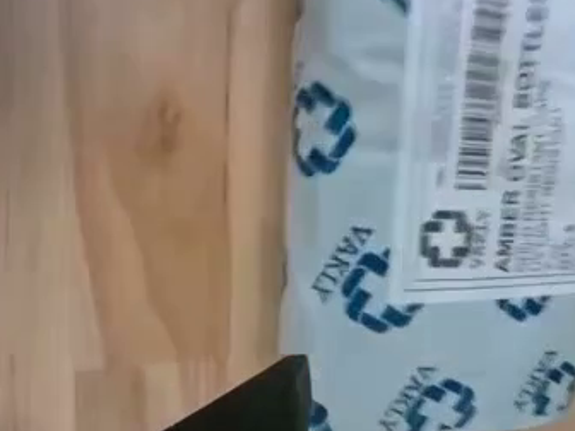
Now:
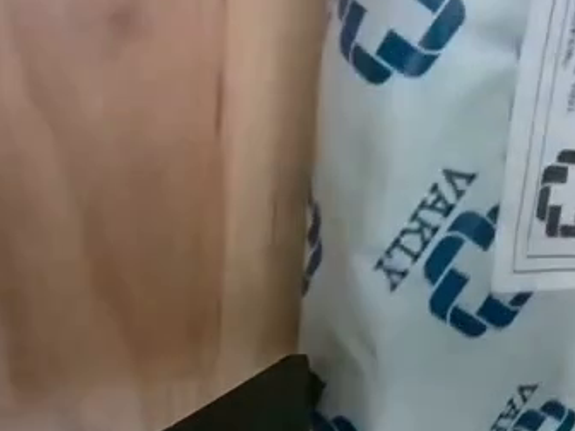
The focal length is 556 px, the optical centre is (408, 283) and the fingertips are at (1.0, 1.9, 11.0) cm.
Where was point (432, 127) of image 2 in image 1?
[342, 202]
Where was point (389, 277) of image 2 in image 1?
[320, 294]
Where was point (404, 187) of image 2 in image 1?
[326, 239]
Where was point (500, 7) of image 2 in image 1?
[380, 129]
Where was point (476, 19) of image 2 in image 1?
[366, 137]
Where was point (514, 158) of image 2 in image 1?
[398, 218]
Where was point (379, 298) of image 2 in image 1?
[312, 306]
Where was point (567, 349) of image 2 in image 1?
[459, 343]
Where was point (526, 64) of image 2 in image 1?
[401, 161]
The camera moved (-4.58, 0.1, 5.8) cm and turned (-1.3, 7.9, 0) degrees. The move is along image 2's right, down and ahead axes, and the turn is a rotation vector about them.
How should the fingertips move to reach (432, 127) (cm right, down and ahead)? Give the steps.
Same point in image 1: (342, 202)
Lens distortion: small
With the camera's turn undone = (342, 202) rotated by (1.3, -7.9, 0) degrees = (262, 187)
Disparity in x = 262 - 432 = -170 px
Pixels from centre = 262 - 408 = -146 px
Depth = (focal length · move right - pixels from centre · move ahead) / disparity = (556 · (-4.58) - (-146) · 5.8) / (-170) = (-2546.48 - (-846.8)) / (-170) = -1699.68 / (-170) = 10.0 cm
Right of the camera = (x - centre x) · depth / focal length = (432 - 408) · 10.0 / 556 = 0.4 cm
Down from the camera = (y - centre y) · depth / focal length = (127 - 283) · 10.0 / 556 = -2.8 cm
Offset = (right, down, depth) - fingertips = (0.4, -2.8, 10.0) - (1.0, 1.9, 11.0) = (-0.6, -4.7, -1.0) cm
Between the fingers? no
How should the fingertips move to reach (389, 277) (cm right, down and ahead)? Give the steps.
Same point in image 1: (320, 294)
Lens distortion: small
With the camera's turn undone = (320, 294) rotated by (1.3, -7.9, 0) degrees = (239, 282)
Disparity in x = 239 - 389 = -150 px
Pixels from centre = 239 - 408 = -169 px
Depth = (focal length · move right - pixels from centre · move ahead) / disparity = (556 · (-4.58) - (-169) · 5.8) / (-150) = (-2546.48 - (-980.2)) / (-150) = -1566.28 / (-150) = 10.4 cm
Right of the camera = (x - centre x) · depth / focal length = (389 - 408) · 10.4 / 556 = -0.4 cm
Down from the camera = (y - centre y) · depth / focal length = (277 - 283) · 10.4 / 556 = -0.1 cm
Offset = (right, down, depth) - fingertips = (-0.4, -0.1, 10.4) - (1.0, 1.9, 11.0) = (-1.4, -2.0, -0.6) cm
Between the fingers? no
